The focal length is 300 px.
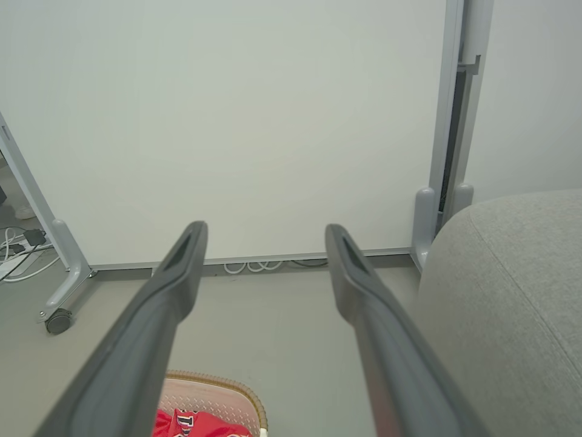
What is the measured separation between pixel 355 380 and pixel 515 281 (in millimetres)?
376

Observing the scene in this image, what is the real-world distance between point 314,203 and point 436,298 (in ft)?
1.160

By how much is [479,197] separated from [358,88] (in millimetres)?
383

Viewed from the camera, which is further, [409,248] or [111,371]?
[409,248]

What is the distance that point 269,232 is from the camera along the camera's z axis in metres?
0.760

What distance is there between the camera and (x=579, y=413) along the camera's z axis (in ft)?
0.663

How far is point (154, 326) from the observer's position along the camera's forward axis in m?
0.068

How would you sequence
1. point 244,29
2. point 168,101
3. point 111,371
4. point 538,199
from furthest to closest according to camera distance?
point 168,101 → point 244,29 → point 538,199 → point 111,371

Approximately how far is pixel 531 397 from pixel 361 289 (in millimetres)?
262

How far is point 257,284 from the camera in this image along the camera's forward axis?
0.820 m

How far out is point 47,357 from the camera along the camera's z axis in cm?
66.4

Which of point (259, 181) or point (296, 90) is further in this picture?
point (259, 181)

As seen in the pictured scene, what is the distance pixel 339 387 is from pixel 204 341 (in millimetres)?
313

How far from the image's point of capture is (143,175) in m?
0.688

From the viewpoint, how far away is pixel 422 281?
510mm

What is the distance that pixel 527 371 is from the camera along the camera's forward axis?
247 mm

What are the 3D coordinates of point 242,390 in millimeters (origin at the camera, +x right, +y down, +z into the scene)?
(-68, 241, 408)

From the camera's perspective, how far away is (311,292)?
781 mm

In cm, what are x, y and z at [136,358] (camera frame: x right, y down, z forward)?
(-3.3, 3.0, 6.0)

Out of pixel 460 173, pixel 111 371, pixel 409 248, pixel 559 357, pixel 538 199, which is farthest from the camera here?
pixel 409 248

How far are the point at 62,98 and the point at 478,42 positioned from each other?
84.1 cm

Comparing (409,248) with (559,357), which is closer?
(559,357)

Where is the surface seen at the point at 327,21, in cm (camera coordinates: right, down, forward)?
(6.5, -35.0, 52.4)
